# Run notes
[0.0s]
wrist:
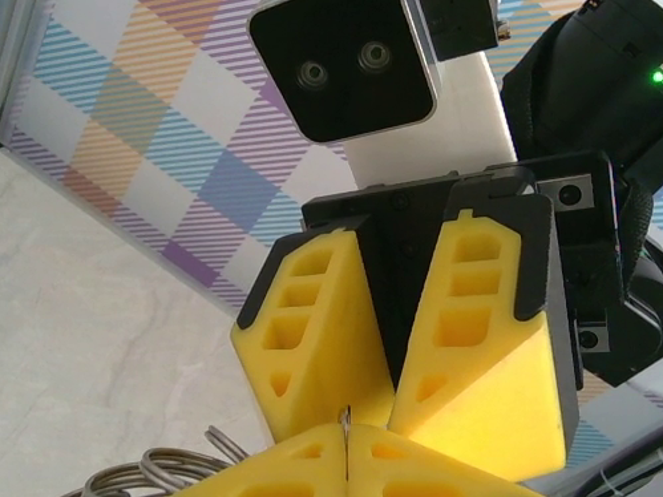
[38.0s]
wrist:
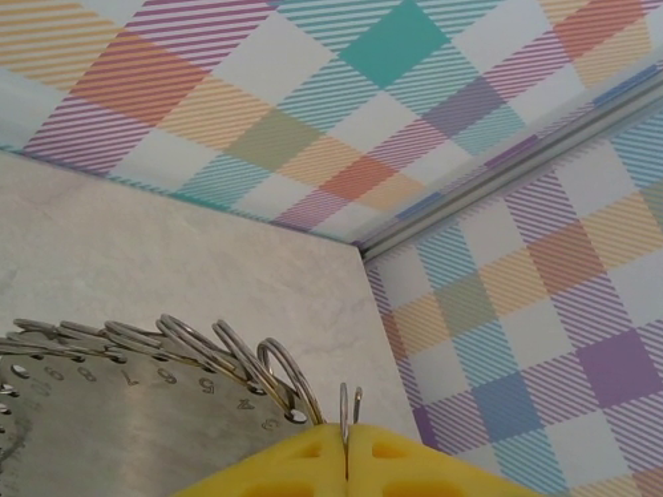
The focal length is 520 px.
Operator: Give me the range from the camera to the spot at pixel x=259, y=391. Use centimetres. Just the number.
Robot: 11.6
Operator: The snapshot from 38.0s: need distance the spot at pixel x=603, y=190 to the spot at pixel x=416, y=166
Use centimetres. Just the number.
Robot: 28.1
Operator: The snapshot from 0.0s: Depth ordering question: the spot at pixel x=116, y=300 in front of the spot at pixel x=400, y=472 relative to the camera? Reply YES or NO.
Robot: NO.
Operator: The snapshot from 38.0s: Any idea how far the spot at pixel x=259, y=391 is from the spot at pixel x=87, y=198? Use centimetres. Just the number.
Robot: 47.4
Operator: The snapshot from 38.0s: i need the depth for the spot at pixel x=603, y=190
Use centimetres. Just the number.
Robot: 76.2
